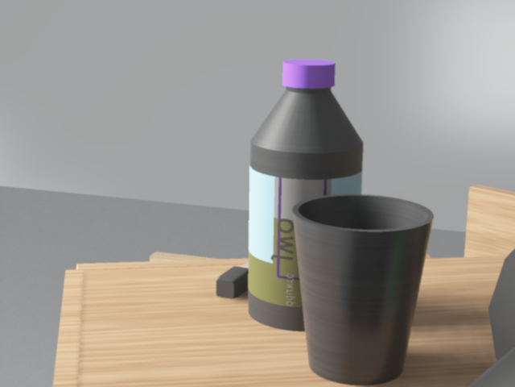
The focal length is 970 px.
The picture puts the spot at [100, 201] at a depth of 226 inches.
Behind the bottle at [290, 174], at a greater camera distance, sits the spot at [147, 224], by 186 inches.
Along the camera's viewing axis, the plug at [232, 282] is 24 inches out.
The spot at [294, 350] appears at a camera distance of 21 inches.
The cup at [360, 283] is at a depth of 19 inches.
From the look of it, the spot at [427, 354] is 21 inches from the camera.
